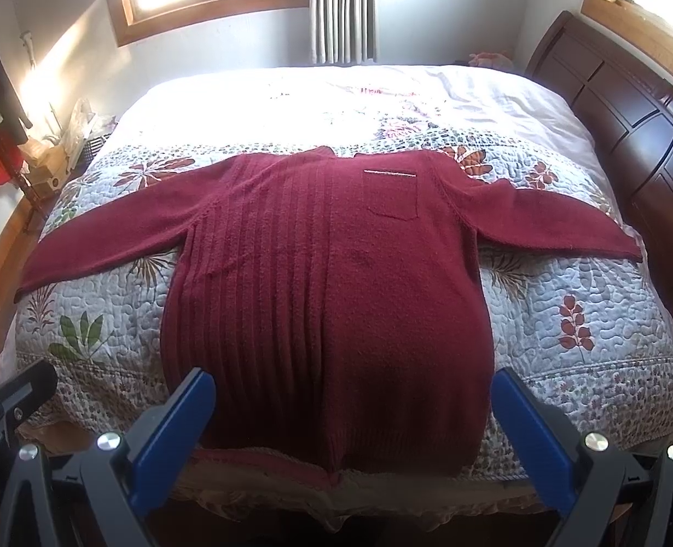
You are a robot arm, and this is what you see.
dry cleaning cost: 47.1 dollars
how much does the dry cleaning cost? the dry cleaning costs 47.1 dollars.
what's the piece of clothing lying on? it's spread out on a bed with a leaf-patterned quilted cover.
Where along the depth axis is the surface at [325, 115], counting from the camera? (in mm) 1010
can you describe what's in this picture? a dark red long-sleeved knit top is laid flat on a bed with a leaf-print quilt, with two blue-padded gripper jaws in the foreground.
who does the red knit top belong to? can't tell from the photo
